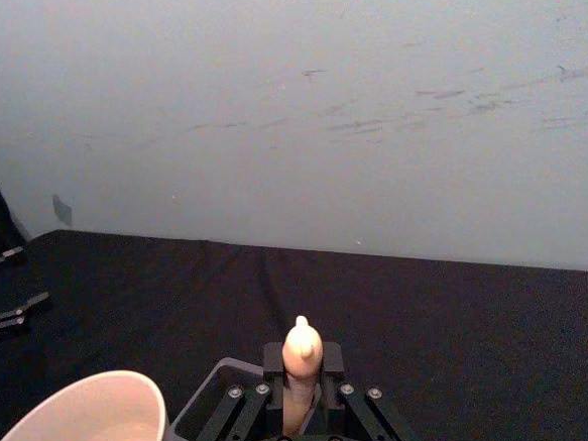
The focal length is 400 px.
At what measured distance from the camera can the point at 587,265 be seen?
383mm

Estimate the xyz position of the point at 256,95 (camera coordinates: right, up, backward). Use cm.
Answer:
(-4.2, 13.9, -44.5)

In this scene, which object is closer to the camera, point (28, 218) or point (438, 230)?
point (438, 230)

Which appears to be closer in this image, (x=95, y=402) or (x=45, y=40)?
(x=95, y=402)

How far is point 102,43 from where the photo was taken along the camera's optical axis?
19.81 inches

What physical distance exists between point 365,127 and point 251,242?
0.250m

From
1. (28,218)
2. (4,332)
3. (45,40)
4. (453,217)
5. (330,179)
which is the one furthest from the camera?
(28,218)

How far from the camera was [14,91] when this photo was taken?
0.639 metres

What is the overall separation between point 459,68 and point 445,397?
0.885 feet

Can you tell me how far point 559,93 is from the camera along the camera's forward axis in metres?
0.322

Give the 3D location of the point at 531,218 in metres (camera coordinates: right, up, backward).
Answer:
(0.227, 0.002, -0.383)

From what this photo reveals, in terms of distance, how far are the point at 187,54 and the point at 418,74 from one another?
0.260 m

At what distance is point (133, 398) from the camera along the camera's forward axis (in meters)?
0.302

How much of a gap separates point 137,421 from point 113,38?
44.0 centimetres

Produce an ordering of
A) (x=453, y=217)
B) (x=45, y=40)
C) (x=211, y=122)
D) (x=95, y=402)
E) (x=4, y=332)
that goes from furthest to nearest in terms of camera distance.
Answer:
(x=45, y=40) → (x=211, y=122) → (x=453, y=217) → (x=4, y=332) → (x=95, y=402)

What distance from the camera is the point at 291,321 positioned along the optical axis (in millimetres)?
412

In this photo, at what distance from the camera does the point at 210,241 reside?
1.985 ft

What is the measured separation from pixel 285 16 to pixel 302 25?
0.061 ft

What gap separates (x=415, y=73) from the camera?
14.21 inches

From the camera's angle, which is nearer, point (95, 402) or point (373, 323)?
point (95, 402)

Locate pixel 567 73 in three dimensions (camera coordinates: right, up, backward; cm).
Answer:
(21.2, 11.4, -31.3)

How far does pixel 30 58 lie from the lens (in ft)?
1.897

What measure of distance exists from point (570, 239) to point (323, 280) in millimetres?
246
